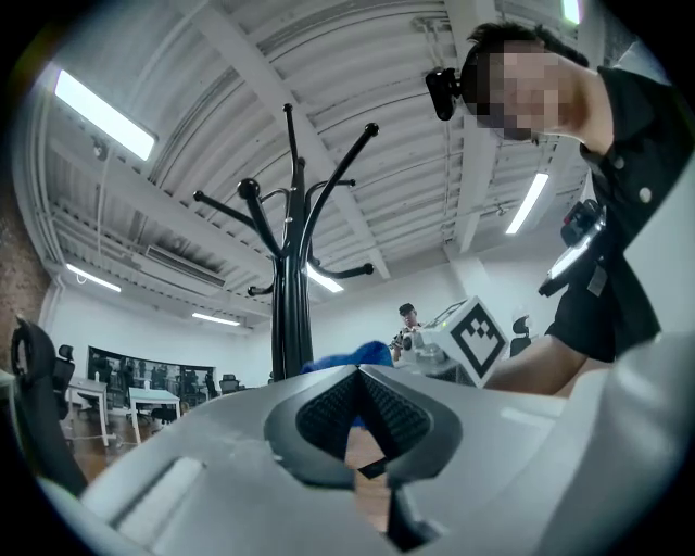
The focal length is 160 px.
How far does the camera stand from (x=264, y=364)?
3967mm

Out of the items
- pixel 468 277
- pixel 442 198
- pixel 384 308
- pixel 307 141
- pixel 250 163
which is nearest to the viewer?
pixel 307 141

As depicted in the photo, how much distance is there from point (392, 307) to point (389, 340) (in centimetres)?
65.2

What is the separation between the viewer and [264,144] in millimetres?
1131

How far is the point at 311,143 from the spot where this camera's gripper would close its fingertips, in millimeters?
1545

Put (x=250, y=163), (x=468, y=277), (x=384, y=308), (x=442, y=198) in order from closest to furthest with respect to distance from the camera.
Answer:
(x=250, y=163) < (x=442, y=198) < (x=468, y=277) < (x=384, y=308)

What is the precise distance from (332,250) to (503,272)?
329.0 centimetres

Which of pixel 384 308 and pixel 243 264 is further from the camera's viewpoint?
pixel 384 308

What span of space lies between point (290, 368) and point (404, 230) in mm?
2774

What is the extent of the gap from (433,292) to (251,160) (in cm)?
341.3

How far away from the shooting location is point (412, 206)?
7.072ft

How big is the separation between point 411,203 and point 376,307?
2103 mm

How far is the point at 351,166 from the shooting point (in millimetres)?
1526

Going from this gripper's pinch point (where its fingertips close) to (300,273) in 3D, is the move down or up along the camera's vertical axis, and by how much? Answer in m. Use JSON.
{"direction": "up", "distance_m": 0.069}

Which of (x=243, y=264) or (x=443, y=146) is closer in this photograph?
(x=443, y=146)

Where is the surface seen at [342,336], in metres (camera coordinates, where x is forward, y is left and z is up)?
(3.471, 0.271, -1.129)

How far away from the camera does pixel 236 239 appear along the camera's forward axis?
81.19 inches

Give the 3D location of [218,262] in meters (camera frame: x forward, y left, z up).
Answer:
(2.397, 2.409, 0.393)

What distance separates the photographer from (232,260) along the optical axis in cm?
208.4

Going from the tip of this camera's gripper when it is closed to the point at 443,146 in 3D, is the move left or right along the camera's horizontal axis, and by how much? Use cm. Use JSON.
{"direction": "right", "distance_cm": 96.8}

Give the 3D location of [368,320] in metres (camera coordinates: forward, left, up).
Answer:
(3.360, -0.284, -0.763)

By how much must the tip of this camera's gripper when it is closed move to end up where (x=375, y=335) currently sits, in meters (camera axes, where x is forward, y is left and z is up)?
(3.108, -0.398, -0.972)

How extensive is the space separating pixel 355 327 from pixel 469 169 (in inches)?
129.83

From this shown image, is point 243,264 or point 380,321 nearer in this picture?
point 243,264

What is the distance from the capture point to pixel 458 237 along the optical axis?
2.669m

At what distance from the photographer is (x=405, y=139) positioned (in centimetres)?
130.3

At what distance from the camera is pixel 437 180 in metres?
1.777
